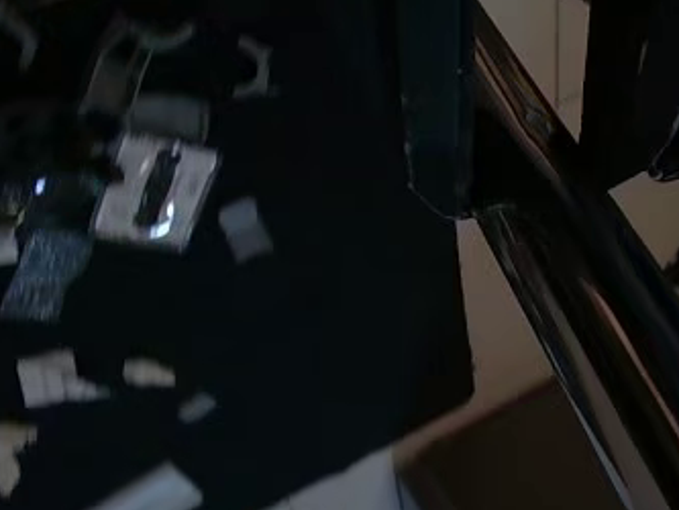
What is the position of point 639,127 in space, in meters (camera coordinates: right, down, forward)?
(0.033, -0.014, 0.087)

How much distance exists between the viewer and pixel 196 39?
0.736 metres

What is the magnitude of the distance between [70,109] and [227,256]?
237 mm

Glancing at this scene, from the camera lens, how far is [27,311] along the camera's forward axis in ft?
2.719

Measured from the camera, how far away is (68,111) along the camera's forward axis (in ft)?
2.317

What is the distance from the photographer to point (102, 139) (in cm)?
74.0

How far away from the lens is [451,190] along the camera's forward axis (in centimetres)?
9.9

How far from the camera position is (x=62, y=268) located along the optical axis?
32.11 inches

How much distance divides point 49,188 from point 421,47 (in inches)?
28.14

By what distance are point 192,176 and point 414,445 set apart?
0.652 m

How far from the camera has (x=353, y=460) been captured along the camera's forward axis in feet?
3.978

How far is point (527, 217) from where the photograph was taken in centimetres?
9.5

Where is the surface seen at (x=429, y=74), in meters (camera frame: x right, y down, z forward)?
(0.009, -0.018, 0.080)

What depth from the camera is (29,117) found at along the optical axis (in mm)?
687

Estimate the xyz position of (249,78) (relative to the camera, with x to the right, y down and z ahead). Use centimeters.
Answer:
(-8.2, -16.3, 77.8)
